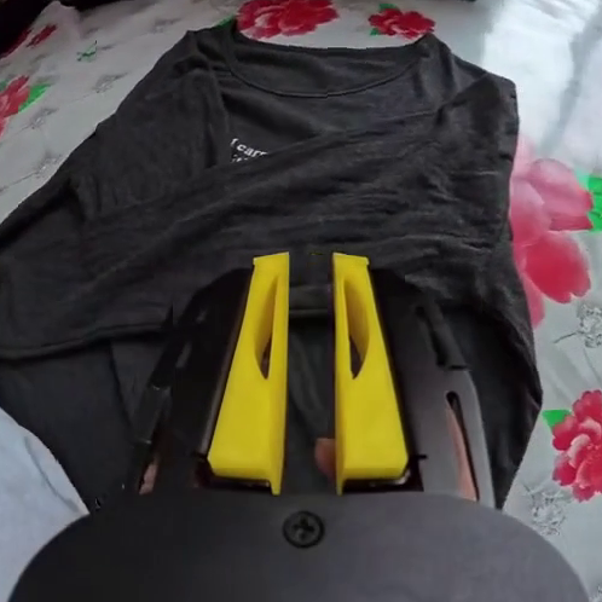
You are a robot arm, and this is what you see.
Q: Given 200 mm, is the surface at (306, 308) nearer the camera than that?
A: no
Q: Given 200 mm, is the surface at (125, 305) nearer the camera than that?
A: no
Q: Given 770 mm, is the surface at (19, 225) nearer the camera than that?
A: yes
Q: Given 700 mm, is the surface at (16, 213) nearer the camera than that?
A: yes
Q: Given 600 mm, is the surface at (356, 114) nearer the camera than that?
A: yes
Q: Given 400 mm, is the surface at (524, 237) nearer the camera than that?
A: yes
